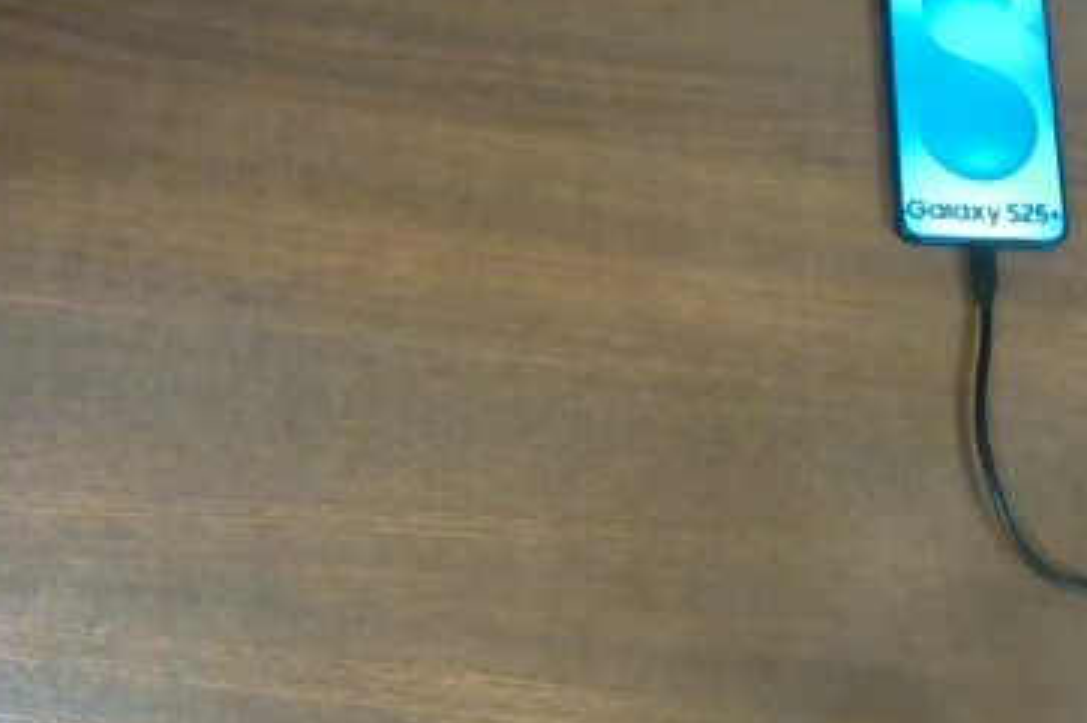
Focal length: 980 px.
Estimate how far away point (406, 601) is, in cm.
36.2
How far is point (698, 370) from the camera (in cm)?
39.4
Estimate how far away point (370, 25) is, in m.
0.400
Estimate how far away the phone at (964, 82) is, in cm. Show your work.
Real span ≈ 7.5 cm
Opposite edges: (891, 87), (1053, 77)
Apparent span = √((1053 - 891)² + (87 - 77)²) = 162 px
Distance from the camera = focal length × real span / apparent span = 980 × 7.5 / 162 = 45.4 cm
